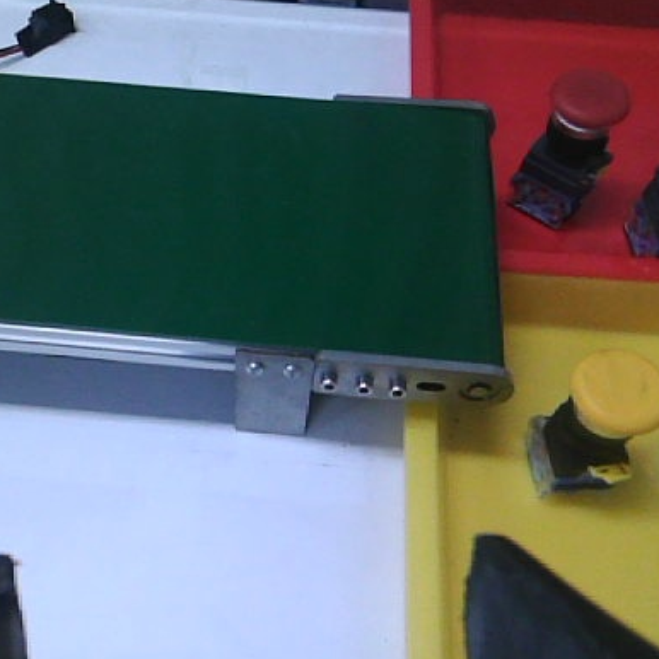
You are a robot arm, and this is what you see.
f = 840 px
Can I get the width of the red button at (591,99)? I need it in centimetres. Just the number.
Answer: 3.7
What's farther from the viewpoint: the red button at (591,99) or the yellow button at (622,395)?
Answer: red button
